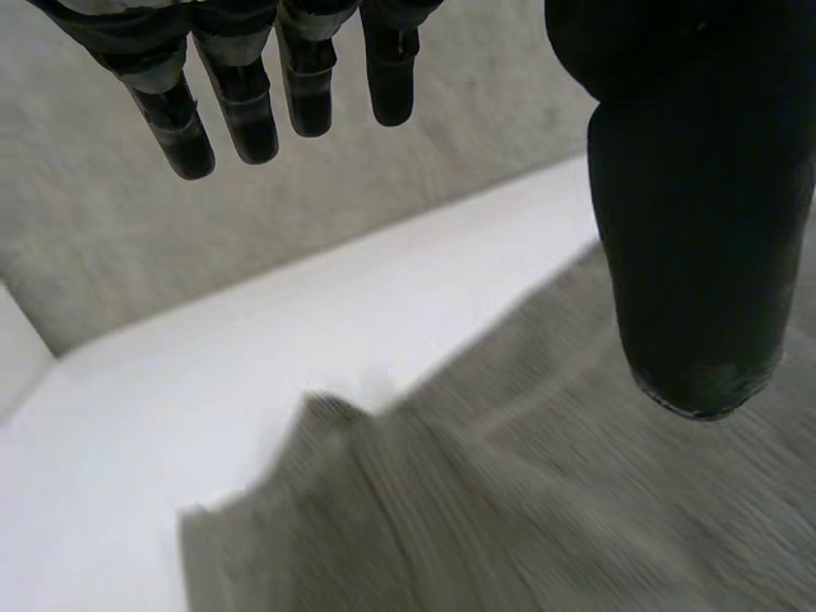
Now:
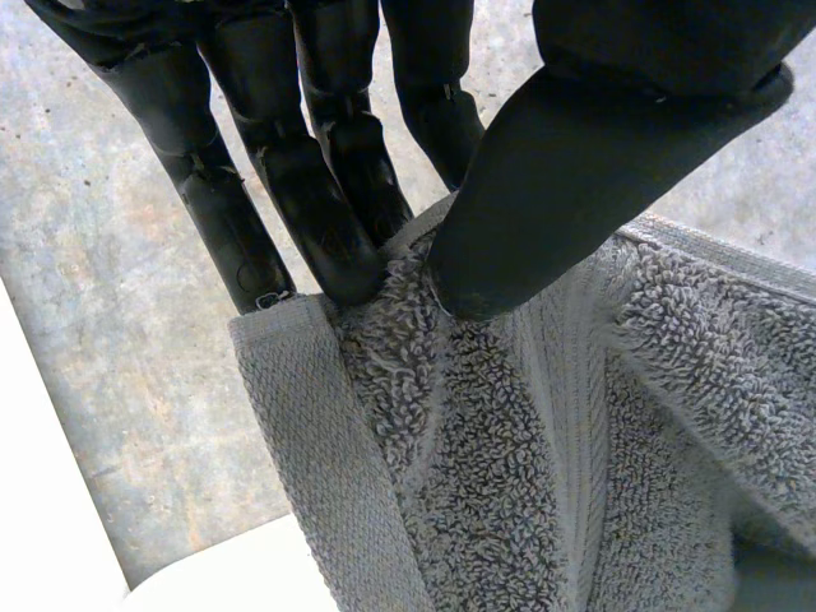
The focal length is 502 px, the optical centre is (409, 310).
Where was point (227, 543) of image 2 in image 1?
[143, 323]
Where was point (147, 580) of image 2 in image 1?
[70, 353]
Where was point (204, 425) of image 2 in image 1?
[109, 216]
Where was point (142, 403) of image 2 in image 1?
[38, 191]
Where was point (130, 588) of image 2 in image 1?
[54, 355]
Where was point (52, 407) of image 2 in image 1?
out of view
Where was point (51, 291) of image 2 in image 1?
out of view
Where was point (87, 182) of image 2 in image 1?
out of view
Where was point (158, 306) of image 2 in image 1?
[38, 87]
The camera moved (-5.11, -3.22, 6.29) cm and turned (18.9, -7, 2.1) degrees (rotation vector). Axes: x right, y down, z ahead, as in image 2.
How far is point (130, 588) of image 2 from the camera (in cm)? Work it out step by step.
Match in image 1: (54, 355)
Lens distortion: small
Without the rotation = (54, 355) rotated by (-18.9, 7, -2.1) degrees = (118, 536)
Disparity in y = 536 - 588 = -52 px
Pixels from centre = 536 - 310 = 226 px
Depth = (focal length * move down - pixels from centre * move ahead) / disparity = (502 * (-3.22) - 226 * 6.29) / (-52) = (-1616.44 - 1421.54) / (-52) = -3037.98 / (-52) = 58.4 cm
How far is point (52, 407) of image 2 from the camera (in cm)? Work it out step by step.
Match in image 1: out of view, so can't triangulate
Depth: about 58.7 cm
